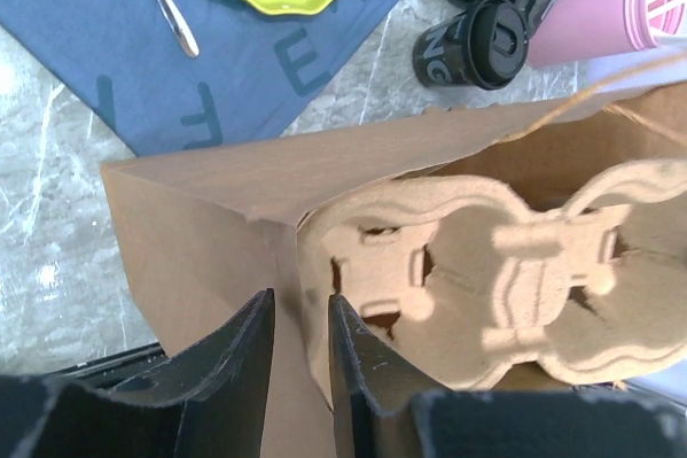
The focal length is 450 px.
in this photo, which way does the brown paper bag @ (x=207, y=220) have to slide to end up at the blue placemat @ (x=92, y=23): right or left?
Left
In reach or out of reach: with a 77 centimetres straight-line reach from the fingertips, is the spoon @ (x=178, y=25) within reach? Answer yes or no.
Yes
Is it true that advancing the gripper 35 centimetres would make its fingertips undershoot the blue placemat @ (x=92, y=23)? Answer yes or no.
No
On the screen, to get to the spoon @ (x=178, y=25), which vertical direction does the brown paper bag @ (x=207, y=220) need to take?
Up
